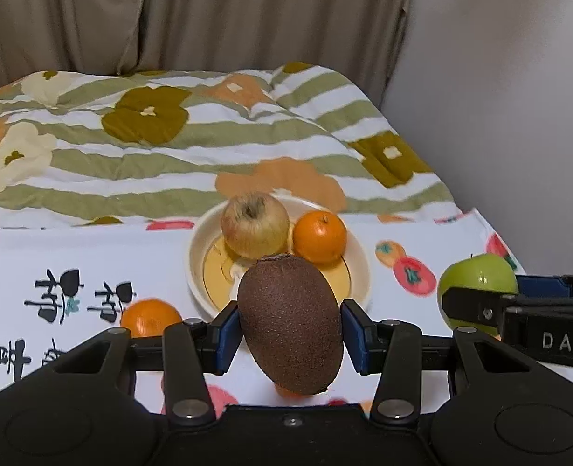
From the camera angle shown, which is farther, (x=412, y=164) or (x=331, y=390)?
(x=412, y=164)

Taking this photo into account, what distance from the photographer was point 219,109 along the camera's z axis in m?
0.88

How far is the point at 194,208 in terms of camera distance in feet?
2.25

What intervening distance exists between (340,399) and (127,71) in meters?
1.23

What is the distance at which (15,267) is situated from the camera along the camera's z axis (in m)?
0.32

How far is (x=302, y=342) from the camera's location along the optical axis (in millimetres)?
135

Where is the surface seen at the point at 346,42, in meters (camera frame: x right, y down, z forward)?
(0.247, -0.796, 1.285)

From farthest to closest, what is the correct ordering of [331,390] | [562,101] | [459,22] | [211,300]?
[459,22]
[562,101]
[211,300]
[331,390]

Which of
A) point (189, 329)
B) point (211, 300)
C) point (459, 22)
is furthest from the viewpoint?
point (459, 22)

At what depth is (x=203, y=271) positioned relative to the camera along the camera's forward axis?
0.36m

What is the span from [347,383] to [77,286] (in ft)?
0.97

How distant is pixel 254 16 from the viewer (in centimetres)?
112.9

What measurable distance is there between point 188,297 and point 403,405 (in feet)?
1.02

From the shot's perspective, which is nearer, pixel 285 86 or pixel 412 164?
pixel 412 164

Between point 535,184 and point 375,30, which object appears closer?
point 535,184

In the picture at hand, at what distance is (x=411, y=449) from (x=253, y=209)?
0.32 meters

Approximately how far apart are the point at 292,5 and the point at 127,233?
1.16 meters

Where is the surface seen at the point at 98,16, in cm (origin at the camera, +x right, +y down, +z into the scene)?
(-62.6, -71.4, 85.9)

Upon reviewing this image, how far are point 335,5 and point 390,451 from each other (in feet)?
4.80

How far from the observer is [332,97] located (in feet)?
3.49

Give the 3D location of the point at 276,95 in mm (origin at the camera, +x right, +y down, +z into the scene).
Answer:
(-35, -477, 1143)

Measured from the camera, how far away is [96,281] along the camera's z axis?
13.06 inches

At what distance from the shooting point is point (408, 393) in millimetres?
65
